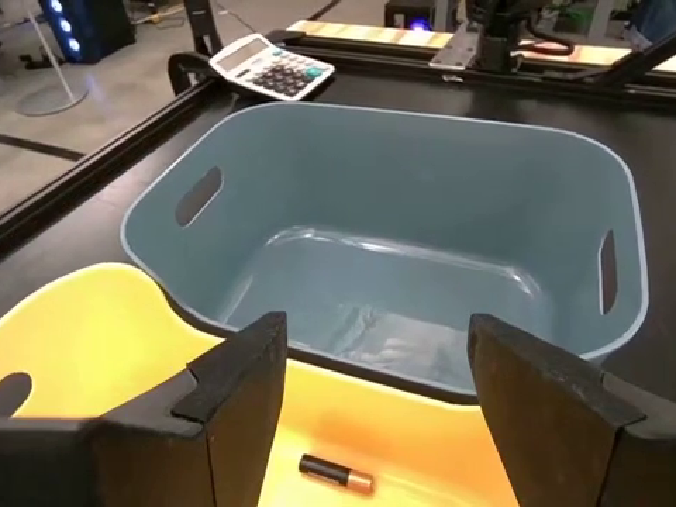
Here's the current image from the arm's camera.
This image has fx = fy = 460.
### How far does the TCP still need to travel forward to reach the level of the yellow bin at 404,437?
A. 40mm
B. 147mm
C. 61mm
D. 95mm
D

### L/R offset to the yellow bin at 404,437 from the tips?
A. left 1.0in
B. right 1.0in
B

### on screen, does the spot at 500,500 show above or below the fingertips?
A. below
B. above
A

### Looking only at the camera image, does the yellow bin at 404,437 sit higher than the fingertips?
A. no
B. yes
A

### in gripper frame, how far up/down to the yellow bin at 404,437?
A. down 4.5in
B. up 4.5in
A

